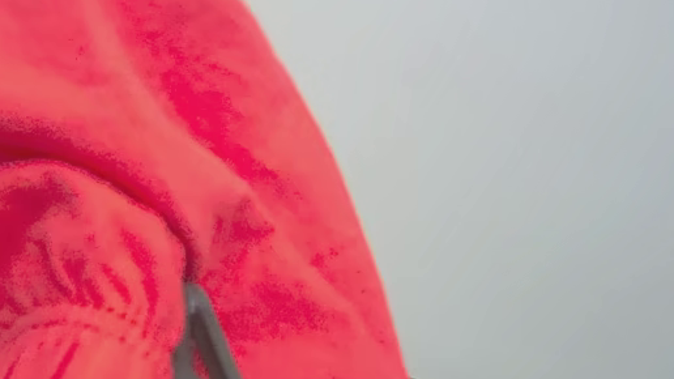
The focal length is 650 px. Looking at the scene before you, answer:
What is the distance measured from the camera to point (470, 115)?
552 millimetres

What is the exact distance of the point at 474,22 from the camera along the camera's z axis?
20.63 inches

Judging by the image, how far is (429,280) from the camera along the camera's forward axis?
624 mm

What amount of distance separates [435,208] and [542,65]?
0.14 meters

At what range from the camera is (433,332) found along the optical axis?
25.53 inches

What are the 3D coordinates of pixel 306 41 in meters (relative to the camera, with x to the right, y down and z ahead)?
(-0.027, -0.120, 0.548)

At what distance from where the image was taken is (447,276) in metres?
0.62

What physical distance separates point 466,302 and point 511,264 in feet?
0.18

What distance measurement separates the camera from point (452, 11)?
522 millimetres

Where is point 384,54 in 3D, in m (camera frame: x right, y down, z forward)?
(0.033, -0.105, 0.544)

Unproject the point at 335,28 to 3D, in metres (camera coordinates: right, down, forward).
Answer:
(-0.005, -0.126, 0.540)

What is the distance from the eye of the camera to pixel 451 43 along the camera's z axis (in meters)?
0.53

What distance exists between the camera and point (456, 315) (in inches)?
25.01

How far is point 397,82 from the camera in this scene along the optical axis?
0.55m

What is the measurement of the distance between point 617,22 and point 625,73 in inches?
1.46
